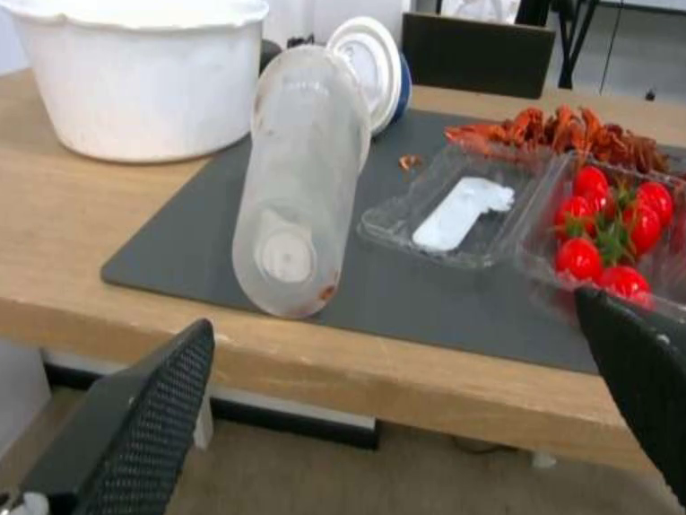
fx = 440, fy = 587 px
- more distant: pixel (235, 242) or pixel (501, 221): Pixel (501, 221).
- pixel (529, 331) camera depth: 25.3 cm.
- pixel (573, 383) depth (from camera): 22.4 cm.
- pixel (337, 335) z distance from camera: 24.3 cm.
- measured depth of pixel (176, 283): 27.0 cm.
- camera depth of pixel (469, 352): 23.8 cm.
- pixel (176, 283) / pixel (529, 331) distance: 21.3 cm.
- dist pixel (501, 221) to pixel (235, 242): 21.4 cm.
